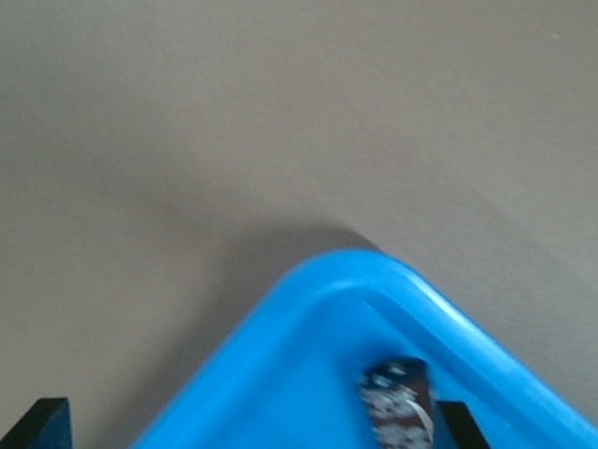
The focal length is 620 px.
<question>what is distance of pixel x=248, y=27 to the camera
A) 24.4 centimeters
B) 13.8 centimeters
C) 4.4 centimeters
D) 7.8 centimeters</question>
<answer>A) 24.4 centimeters</answer>
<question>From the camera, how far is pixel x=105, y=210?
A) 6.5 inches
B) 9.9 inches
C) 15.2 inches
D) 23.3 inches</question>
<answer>B) 9.9 inches</answer>
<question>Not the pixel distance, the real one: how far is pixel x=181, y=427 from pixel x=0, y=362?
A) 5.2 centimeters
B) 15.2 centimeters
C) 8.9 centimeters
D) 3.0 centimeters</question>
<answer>C) 8.9 centimeters</answer>
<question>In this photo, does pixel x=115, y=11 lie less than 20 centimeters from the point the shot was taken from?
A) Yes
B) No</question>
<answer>B) No</answer>
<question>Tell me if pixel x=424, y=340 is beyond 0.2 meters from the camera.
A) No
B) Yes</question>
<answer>B) Yes</answer>
